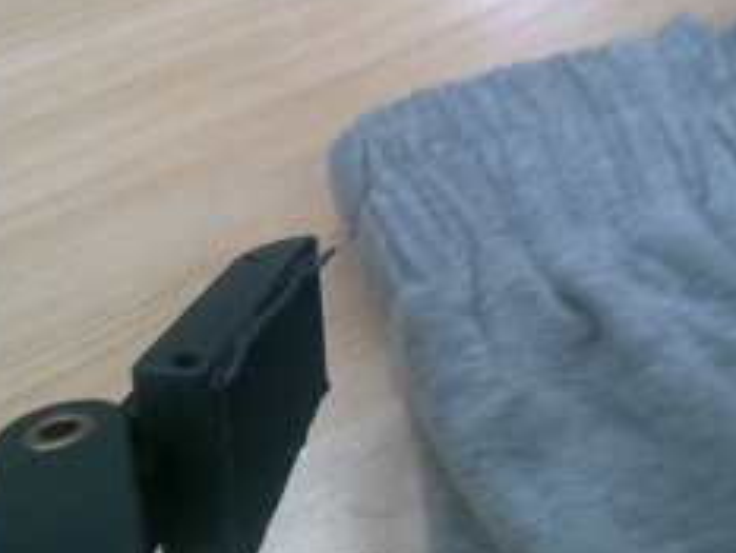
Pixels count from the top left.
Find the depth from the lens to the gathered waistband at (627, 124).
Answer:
Around 13.6 cm.
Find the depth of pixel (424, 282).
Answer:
Around 11.4 cm.
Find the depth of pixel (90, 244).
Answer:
Around 18.6 cm.
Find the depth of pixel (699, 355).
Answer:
Around 9.3 cm.
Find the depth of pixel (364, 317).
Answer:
Around 16.6 cm.
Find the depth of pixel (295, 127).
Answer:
Around 19.6 cm.
